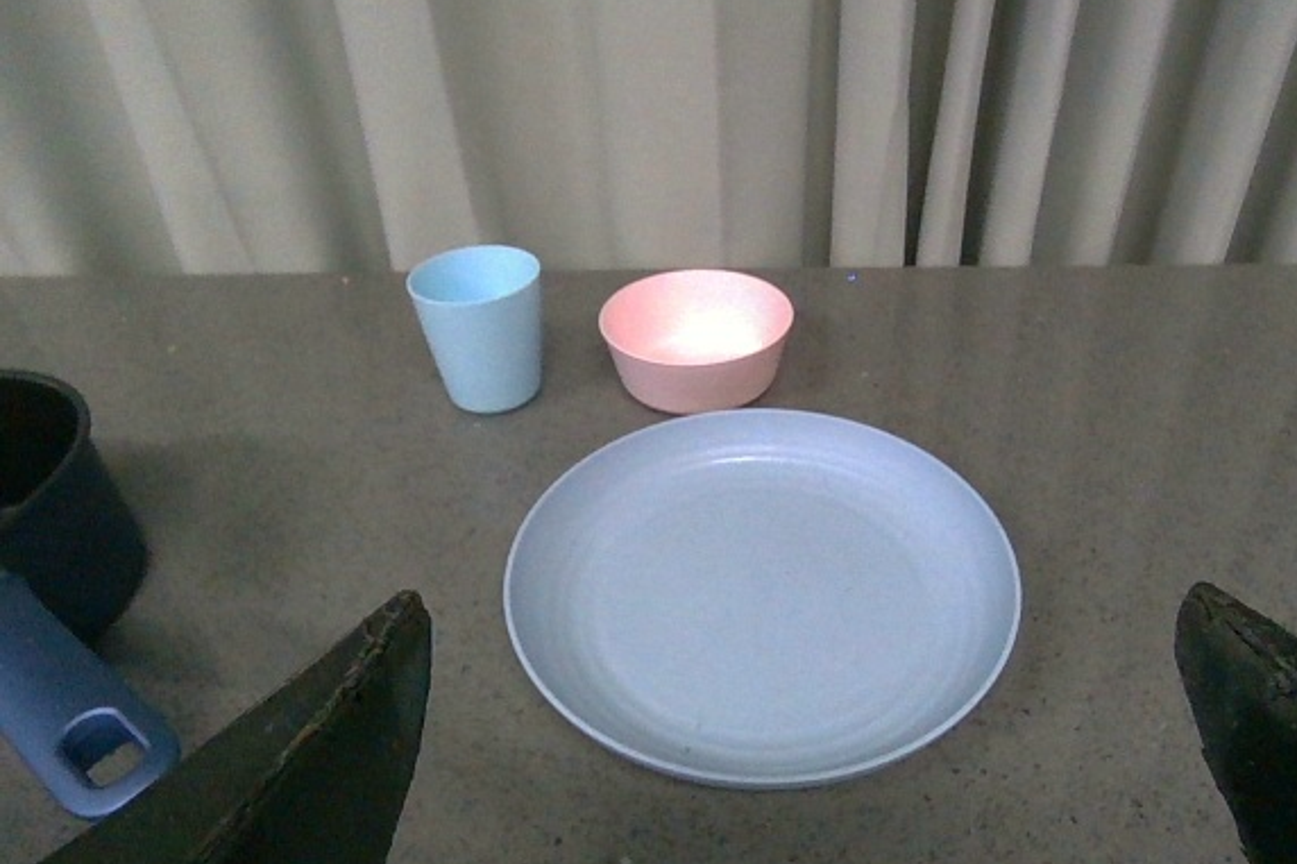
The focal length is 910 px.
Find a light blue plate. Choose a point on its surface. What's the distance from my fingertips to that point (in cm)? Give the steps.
Where the fingertips would meet: at (797, 612), depth ≈ 10.0 cm
Light blue plate: at (760, 590), depth ≈ 40.9 cm
Forward = object depth - fingertip depth = 40.9 - 10.0 = 30.9 cm
Right of the fingertips ≈ 0.8 cm
Down from the fingertips ≈ 5.9 cm
Total distance = sqrt(forward^2 + right^2 + down^2) = sqrt(30.9^2 + 0.8^2 + 5.9^2) = 31.5 cm
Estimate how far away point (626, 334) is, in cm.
57.6
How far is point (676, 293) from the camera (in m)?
0.599
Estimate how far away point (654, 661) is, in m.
0.377
